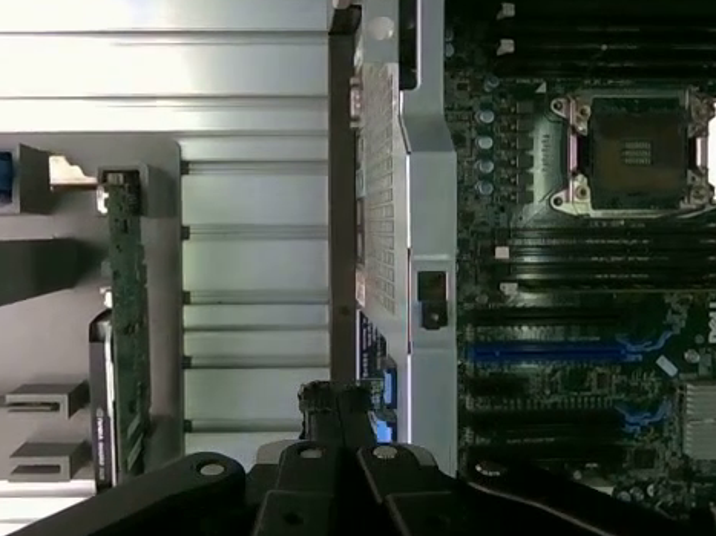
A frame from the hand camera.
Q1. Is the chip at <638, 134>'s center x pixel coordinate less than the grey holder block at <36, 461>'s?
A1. no

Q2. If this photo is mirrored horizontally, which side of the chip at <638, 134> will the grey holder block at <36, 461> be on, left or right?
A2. right

